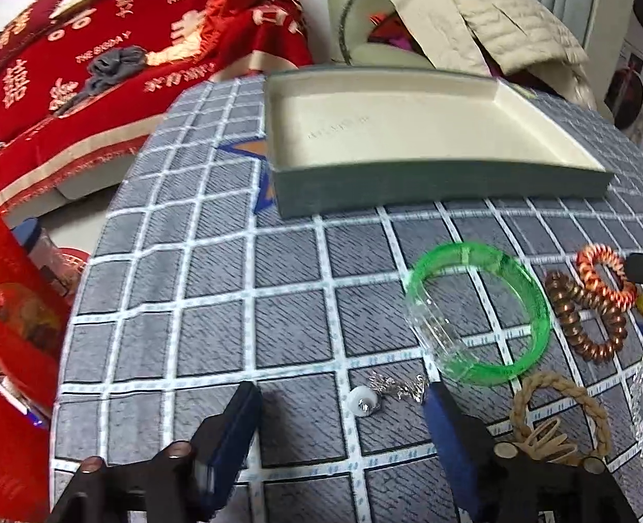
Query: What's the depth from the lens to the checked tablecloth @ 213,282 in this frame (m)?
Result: 0.162 m
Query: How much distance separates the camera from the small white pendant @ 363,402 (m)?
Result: 0.118 m
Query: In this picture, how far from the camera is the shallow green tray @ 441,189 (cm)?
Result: 18.8 cm
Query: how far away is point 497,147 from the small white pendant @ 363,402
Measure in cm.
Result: 25.6 cm
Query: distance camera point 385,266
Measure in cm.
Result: 16.4 cm
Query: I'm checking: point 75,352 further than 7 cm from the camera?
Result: Yes
